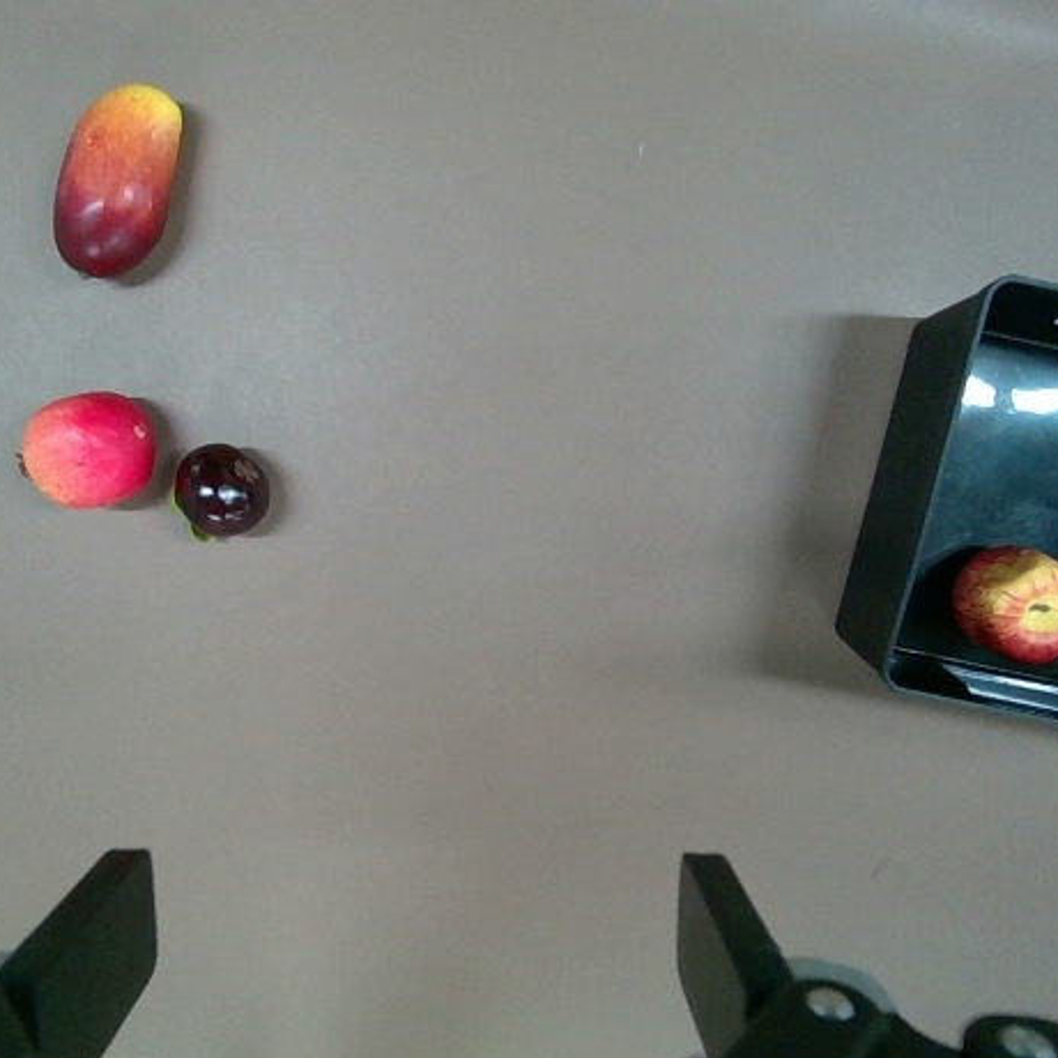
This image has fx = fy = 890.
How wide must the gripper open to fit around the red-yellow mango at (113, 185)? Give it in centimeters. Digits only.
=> 6.5
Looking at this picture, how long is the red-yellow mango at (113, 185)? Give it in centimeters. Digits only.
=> 11.8
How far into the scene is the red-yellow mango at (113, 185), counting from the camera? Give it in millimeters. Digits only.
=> 539
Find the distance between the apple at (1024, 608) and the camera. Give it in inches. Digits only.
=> 21.5
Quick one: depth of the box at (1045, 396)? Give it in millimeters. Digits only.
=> 593
